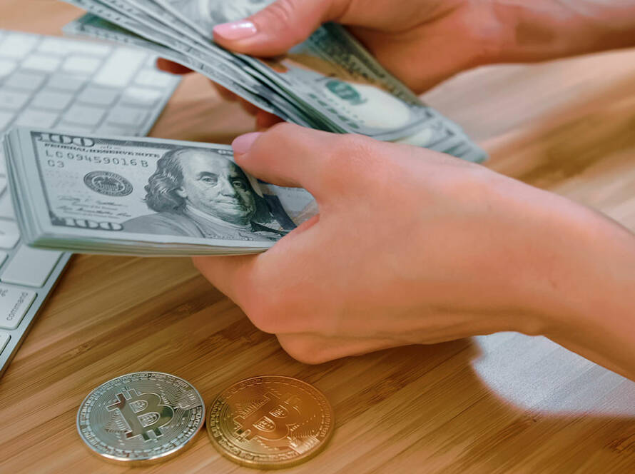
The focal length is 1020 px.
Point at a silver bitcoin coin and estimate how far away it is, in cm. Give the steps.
Pixel: (140, 417)
Opposite edges: (77, 427), (204, 407)
Span in pixels = sqrt((204 - 77)**2 + (427 - 407)**2) = 129 px
Actual span ~ 4.0 cm
Depth = focal length * actual span / span in pixels = 1020 * 4.0 / 129 = 31.6 cm
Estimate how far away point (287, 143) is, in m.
0.347
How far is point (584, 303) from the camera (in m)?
0.312
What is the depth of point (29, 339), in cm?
34.6
